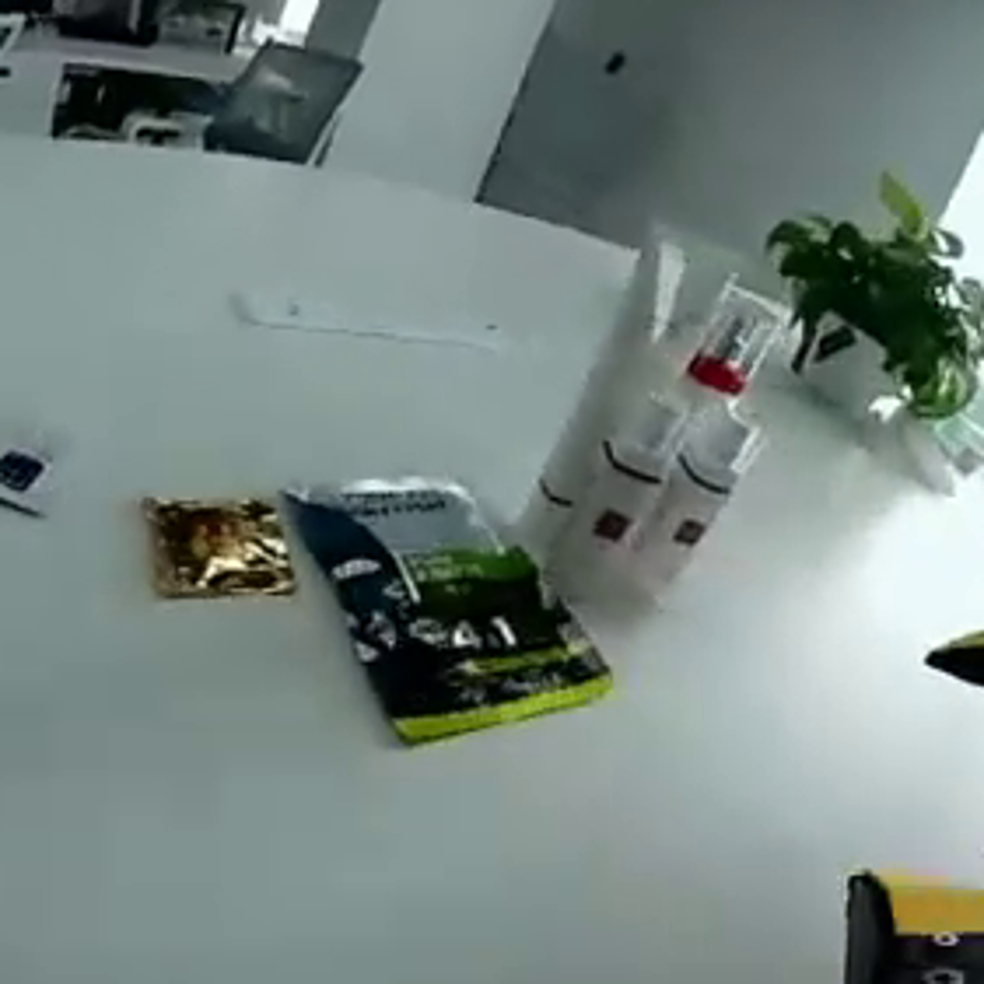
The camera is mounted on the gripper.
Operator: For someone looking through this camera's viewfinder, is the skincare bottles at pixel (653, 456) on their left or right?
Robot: right
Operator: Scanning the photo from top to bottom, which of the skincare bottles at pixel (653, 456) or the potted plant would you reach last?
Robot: the skincare bottles
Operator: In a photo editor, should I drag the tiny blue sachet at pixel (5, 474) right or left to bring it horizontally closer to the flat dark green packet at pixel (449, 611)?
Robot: right
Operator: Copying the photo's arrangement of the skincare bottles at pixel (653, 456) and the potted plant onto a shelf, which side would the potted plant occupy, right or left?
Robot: right
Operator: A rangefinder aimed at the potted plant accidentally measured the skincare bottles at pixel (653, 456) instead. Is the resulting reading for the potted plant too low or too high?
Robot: too low
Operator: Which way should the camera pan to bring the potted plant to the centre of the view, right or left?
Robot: right
